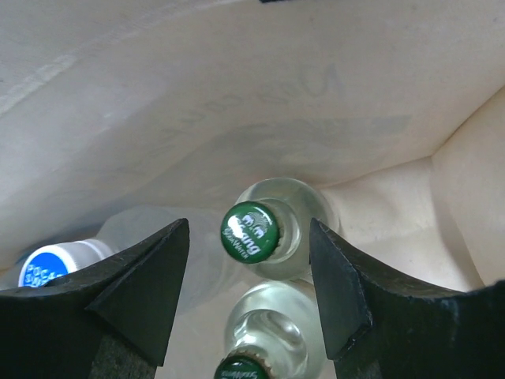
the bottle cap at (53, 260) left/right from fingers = 68 millimeters to the left
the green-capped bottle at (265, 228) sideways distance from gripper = 8 millimeters to the right
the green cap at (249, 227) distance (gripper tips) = 17 millimeters
